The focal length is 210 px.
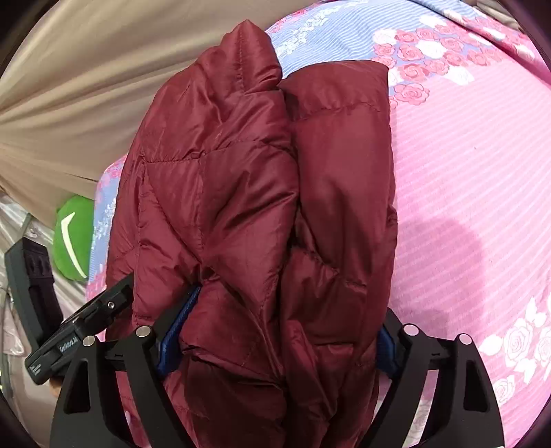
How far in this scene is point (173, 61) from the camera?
13.27 inches

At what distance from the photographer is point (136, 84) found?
0.344m

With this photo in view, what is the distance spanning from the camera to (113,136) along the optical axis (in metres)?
0.445

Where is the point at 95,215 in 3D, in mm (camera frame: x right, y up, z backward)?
(-683, 58, -585)

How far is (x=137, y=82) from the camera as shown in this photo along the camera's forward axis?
0.341 metres

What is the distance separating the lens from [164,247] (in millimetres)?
121

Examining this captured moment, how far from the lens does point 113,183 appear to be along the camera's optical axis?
54.1cm

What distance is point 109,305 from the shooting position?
0.369 feet

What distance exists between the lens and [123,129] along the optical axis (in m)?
0.442

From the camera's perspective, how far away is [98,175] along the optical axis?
0.544 meters
